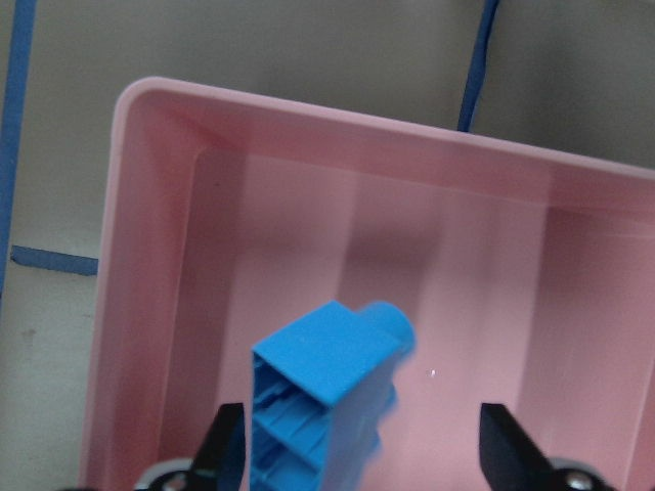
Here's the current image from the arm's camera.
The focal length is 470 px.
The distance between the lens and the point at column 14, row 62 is 27.4 centimeters.
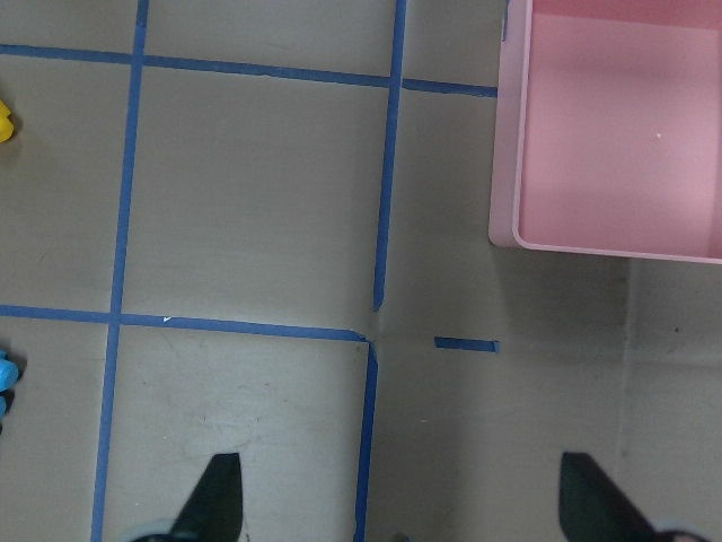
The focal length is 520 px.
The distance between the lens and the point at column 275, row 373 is 48.5 centimeters.
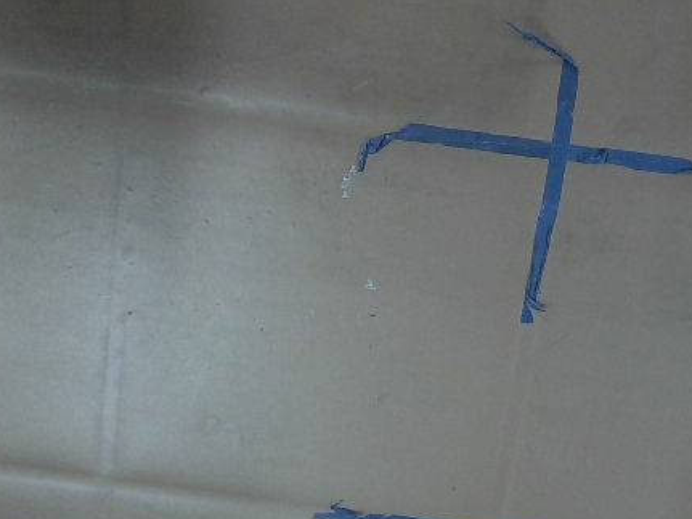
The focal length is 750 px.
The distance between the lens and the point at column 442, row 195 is 43.6 centimeters.
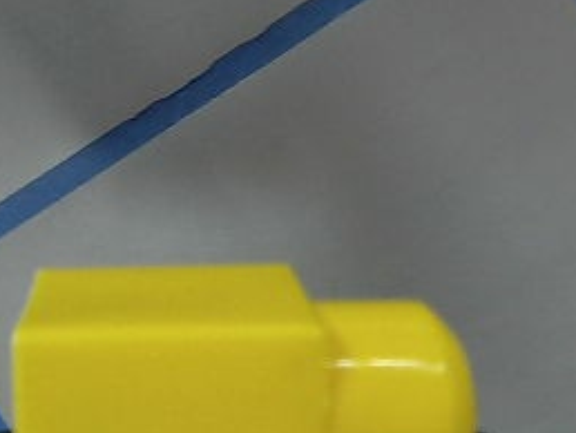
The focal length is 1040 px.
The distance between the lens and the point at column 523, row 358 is 35.7 centimeters.
